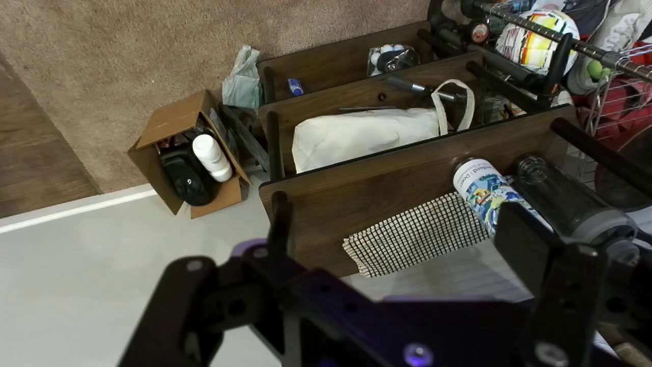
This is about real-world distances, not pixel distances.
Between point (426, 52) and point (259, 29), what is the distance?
0.40 m

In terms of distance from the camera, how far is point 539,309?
0.283 ft

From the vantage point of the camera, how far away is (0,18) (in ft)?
2.59

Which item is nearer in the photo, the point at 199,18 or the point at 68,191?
the point at 199,18

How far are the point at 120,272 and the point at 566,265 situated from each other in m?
1.17

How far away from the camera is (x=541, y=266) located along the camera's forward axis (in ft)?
0.42

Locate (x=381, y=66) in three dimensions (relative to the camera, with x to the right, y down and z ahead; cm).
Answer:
(10.7, -23.9, 75.2)

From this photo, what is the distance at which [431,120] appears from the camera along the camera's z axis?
0.61 meters

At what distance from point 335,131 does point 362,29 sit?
460mm

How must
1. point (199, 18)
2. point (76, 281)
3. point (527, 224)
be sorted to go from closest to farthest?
point (527, 224) < point (199, 18) < point (76, 281)

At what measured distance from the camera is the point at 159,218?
1.23 metres

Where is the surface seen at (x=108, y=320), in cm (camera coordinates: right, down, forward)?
(-55.5, 34.3, 94.6)

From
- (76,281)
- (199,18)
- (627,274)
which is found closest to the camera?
(627,274)

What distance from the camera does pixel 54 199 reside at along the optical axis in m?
1.11

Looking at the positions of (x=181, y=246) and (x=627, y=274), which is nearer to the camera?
(x=627, y=274)

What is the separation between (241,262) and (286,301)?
0.02m

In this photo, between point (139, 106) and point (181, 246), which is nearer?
point (139, 106)

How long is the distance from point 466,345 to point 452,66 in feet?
2.06

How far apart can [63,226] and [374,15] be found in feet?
3.69

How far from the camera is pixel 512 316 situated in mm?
94

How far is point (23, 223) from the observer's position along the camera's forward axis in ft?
3.87

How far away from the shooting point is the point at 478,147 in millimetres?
485

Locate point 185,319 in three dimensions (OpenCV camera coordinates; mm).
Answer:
(-33, 32, 88)
